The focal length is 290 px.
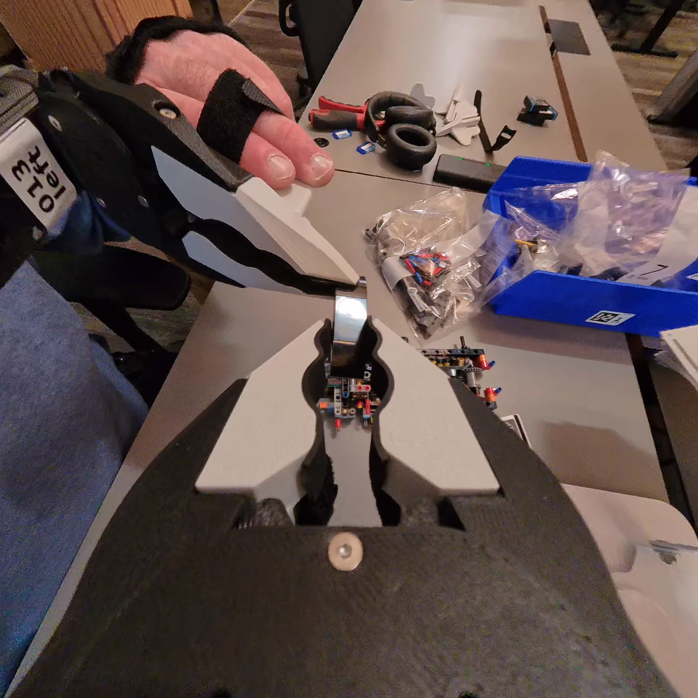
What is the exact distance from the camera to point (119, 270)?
0.413m

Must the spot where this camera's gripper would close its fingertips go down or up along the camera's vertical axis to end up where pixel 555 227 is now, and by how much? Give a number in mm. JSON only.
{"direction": "up", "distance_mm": 170}

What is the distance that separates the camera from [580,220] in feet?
0.968

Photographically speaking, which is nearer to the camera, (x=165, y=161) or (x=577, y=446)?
(x=165, y=161)

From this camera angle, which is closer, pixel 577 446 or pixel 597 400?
pixel 577 446

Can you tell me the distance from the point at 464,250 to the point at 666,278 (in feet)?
0.716

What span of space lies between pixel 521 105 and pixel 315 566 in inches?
38.05

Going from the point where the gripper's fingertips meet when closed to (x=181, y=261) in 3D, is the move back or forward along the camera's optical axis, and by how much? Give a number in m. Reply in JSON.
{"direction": "forward", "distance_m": 0.033}

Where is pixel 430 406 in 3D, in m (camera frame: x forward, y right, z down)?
(0.084, 0.023, 0.016)

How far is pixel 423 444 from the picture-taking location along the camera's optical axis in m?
0.073

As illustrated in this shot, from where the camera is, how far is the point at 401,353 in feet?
0.347

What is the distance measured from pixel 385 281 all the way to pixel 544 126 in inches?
22.96

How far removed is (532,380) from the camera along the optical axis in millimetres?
371

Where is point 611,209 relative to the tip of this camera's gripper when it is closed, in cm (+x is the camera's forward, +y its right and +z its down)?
(13.4, 25.6, -12.1)

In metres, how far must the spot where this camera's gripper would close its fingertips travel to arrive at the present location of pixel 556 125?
0.828

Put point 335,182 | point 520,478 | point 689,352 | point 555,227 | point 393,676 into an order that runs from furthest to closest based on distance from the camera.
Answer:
point 335,182
point 555,227
point 689,352
point 520,478
point 393,676

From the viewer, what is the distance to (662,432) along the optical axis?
356mm

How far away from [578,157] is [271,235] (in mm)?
773

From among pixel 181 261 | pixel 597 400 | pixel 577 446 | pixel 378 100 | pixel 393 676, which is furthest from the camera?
pixel 378 100

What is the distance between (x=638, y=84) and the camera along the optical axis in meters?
2.430

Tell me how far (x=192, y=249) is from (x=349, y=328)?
4.13 inches

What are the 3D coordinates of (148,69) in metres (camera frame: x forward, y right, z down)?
(0.140, -0.096, -0.134)

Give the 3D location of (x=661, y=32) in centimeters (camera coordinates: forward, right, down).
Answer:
(254.1, 271.1, -274.9)

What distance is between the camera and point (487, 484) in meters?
0.064

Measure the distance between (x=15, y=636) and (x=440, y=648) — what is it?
391mm

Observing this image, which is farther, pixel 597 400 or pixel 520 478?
pixel 597 400

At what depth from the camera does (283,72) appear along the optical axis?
2271mm
